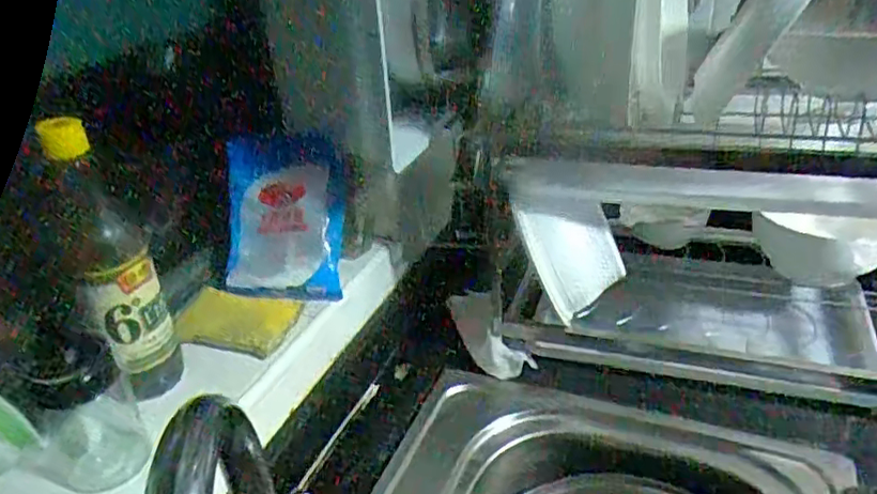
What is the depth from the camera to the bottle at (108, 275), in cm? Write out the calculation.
Opposite edges: (60, 116), (153, 399)
Actual size across the line of sight ≈ 24.4 cm
Apparent size = sqrt((153 - 60)^2 + (399 - 116)^2) = 298 px
Focal length ≈ 660 px
Distance = focal length * actual size / apparent size = 660 * 24.4 / 298 = 54.0 cm
